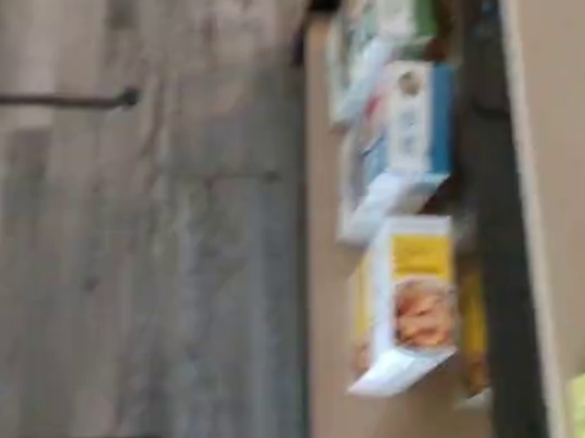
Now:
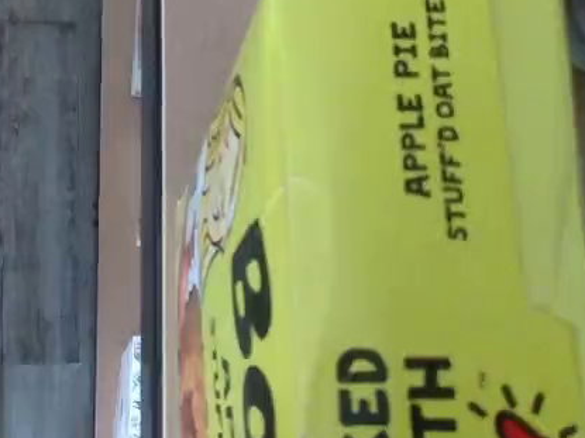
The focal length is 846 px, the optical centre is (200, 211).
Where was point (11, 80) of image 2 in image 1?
[221, 230]
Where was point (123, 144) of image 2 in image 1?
[333, 292]
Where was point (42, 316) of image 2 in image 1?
out of view
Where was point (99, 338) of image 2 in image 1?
out of view
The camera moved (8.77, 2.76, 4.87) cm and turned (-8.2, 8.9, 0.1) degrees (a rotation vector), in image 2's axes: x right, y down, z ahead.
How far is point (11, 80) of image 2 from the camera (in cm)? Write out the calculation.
Same point in image 1: (221, 230)
Lens distortion: small
Corrected for the turn = (221, 230) rotated by (8.2, -8.9, -0.1) degrees = (88, 108)
Shift in x = 88 - 11 = 77 px
Pixels from centre = 88 - 200 = -112 px
Depth = (focal length × move right - pixels from centre × move ahead) / shift = (846 × 8.77 - (-112) × 4.87) / 77 = (7419.42 - (-545.44)) / 77 = 7964.86 / 77 = 103.4 cm
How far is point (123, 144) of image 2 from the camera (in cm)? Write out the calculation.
Same point in image 1: (333, 292)
Lens distortion: small
Corrected for the turn = (333, 292) rotated by (8.2, -8.9, -0.1) degrees = (200, 170)
Shift in x = 200 - 123 = 77 px
Pixels from centre = 200 - 200 = 0 px
Depth = (focal length × move right - pixels from centre × move ahead) / shift = (846 × 8.77 - 0 × 4.87) / 77 = (7419.42 - 0) / 77 = 7419.42 / 77 = 96.4 cm
